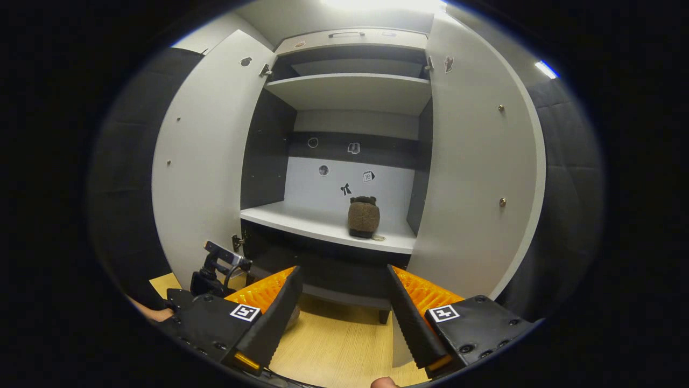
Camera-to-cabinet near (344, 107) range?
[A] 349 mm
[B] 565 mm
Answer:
[B] 565 mm
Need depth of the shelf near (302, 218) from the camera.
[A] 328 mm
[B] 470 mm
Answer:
[B] 470 mm
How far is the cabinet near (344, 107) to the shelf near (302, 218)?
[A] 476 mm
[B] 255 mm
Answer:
[A] 476 mm
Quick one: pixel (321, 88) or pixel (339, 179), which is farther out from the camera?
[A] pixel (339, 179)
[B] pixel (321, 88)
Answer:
[A] pixel (339, 179)
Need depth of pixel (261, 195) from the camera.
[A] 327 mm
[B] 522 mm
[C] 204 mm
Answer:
[B] 522 mm
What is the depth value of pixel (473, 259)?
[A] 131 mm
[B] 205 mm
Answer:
[A] 131 mm
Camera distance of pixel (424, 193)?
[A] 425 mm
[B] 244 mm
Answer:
[A] 425 mm
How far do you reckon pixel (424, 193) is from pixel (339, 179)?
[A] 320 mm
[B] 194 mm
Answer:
[A] 320 mm
